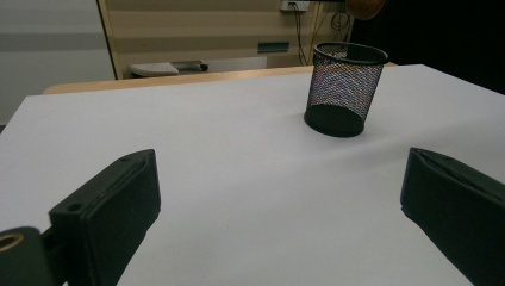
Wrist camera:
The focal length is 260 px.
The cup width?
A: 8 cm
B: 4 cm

A

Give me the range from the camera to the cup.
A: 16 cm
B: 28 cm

B

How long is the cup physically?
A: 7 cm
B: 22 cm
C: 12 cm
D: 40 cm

C

